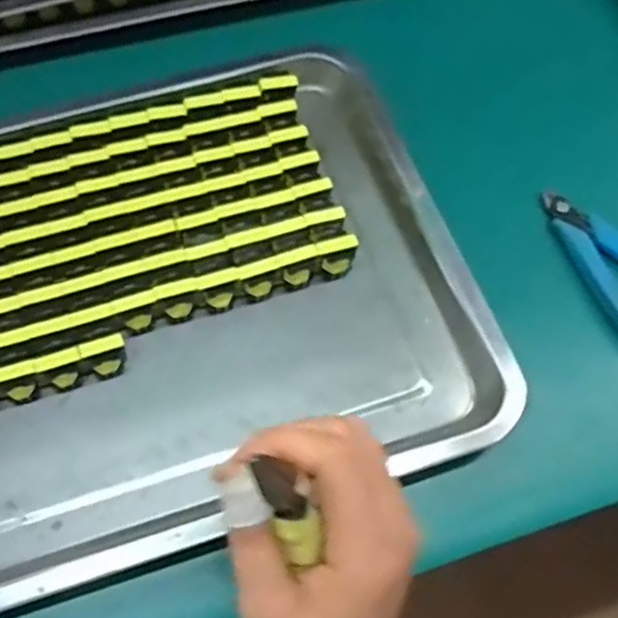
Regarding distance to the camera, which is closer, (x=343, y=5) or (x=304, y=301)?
(x=304, y=301)

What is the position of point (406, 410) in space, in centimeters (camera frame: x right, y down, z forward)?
(5.3, 5.8, 39.0)

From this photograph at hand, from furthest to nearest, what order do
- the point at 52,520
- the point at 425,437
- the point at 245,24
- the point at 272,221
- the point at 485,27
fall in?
the point at 485,27 > the point at 245,24 > the point at 272,221 > the point at 425,437 > the point at 52,520

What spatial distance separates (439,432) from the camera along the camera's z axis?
381 millimetres

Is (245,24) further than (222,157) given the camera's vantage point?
Yes

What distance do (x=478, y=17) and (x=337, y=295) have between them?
0.915 ft

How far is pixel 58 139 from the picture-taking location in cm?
42.4

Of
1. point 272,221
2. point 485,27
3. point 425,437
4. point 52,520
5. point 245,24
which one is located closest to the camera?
point 52,520

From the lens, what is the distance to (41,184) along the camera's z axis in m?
0.411

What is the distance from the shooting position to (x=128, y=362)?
0.390m

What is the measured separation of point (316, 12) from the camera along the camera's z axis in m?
0.541

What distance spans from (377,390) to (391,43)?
29.9 centimetres

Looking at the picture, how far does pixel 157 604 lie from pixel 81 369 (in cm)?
13.3

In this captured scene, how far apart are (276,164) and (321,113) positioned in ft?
0.203

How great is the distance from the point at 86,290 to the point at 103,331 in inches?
1.09

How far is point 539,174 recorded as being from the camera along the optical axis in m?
0.599

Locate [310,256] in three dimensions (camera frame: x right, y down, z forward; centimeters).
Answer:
(0.0, -2.9, 41.1)

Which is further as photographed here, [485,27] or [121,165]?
[485,27]

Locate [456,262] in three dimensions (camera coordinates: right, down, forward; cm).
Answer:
(8.5, -2.6, 42.9)

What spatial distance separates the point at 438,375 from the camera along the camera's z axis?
0.405 meters

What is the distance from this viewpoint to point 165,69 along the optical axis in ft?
1.706

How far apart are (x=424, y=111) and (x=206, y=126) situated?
8.55 inches

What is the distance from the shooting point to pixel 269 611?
0.241m
